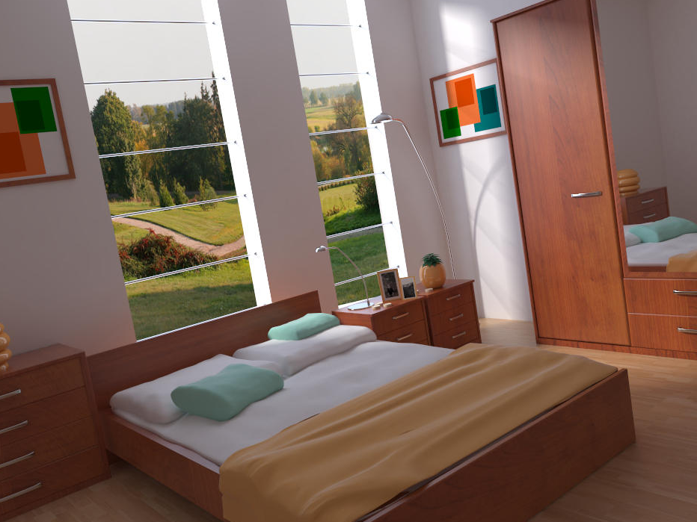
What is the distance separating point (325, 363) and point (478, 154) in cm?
221

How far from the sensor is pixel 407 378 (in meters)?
2.77

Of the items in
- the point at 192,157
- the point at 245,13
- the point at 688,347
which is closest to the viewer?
the point at 688,347

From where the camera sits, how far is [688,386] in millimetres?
3093

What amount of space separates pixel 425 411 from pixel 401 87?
311cm

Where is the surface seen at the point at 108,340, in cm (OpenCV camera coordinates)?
(-128, 43, 354)

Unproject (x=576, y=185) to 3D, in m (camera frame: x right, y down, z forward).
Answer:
(1.28, -0.42, 3.72)

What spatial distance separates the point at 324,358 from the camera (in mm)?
3410

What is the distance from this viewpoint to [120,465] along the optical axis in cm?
327

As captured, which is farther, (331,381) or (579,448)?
(331,381)

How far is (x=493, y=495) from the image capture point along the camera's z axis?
2083 millimetres

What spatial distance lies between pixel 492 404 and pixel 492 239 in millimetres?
2630

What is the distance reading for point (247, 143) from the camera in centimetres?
409

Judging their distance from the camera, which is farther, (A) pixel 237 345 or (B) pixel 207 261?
(B) pixel 207 261

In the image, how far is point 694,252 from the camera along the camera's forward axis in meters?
3.30

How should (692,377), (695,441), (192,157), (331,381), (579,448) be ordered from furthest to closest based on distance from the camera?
(192,157) → (692,377) → (331,381) → (695,441) → (579,448)

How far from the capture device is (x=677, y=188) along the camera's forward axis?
3299mm

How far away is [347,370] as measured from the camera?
3.10 metres

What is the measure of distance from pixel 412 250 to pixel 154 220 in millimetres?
2391

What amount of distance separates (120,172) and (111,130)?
0.36 metres

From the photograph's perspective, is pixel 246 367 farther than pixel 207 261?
No

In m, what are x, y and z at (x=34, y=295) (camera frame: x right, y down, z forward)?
(-1.57, 0.17, 3.31)

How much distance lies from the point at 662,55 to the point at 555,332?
1.67 meters
